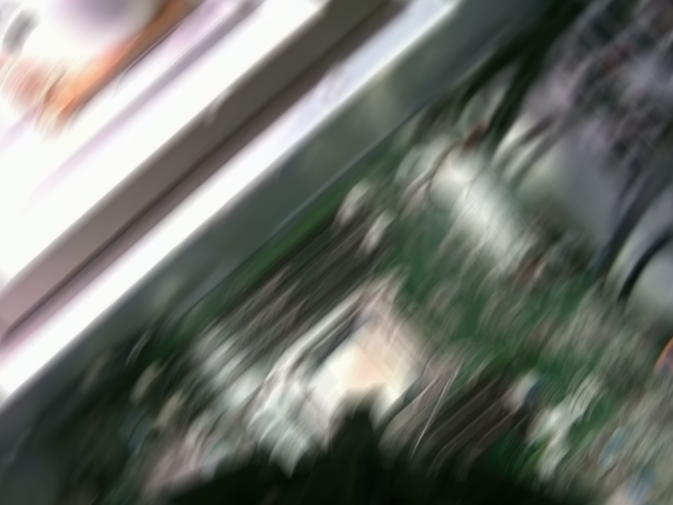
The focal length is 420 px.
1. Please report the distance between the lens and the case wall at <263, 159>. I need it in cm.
8.9 cm
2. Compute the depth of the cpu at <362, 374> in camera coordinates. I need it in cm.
22.9 cm
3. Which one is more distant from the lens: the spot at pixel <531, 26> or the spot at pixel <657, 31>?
the spot at pixel <531, 26>
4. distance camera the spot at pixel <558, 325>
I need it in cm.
23.7 cm
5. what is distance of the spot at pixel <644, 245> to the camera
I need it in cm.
25.0 cm
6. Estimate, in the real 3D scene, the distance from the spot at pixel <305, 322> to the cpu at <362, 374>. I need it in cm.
4.2 cm
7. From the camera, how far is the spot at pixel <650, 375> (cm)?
23.6 cm
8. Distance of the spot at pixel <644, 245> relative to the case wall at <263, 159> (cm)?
25.9 cm
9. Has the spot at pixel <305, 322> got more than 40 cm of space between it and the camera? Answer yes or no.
no
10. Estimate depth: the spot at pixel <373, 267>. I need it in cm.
23.7 cm
